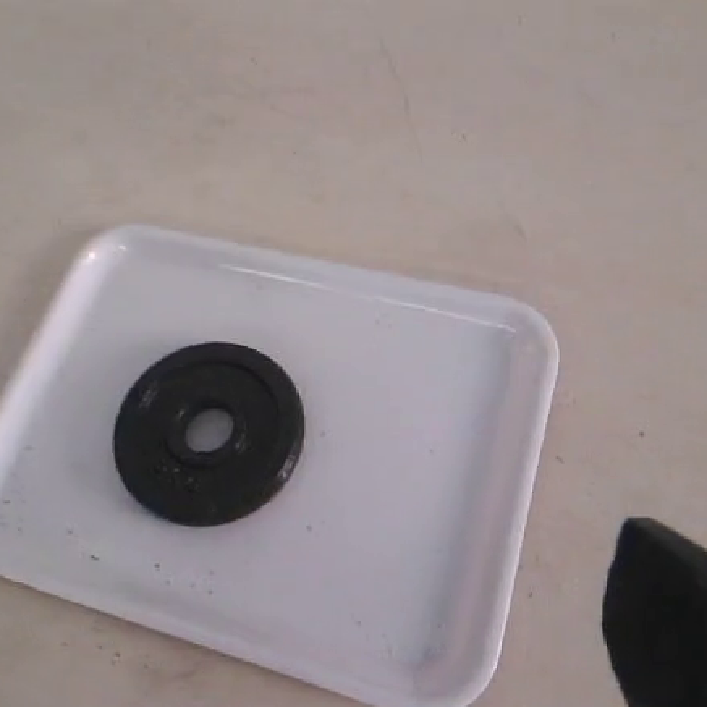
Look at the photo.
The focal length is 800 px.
[request] How wide should I open the fingers to get around the round black iron plate @ (x=190, y=486)?
(a) 17.1 centimeters
(b) 9.1 centimeters
[reply] (b) 9.1 centimeters
[request] Let's figure out how wide the white tray @ (x=363, y=586) is.
(a) 165.6 centimeters
(b) 26.1 centimeters
(c) 48.3 centimeters
(d) 89.4 centimeters
[reply] (b) 26.1 centimeters
[request] From the camera, how far is the white tray @ (x=363, y=586)?
(a) 12.8 centimeters
(b) 34.4 centimeters
(c) 21.0 centimeters
(d) 56.4 centimeters
[reply] (b) 34.4 centimeters
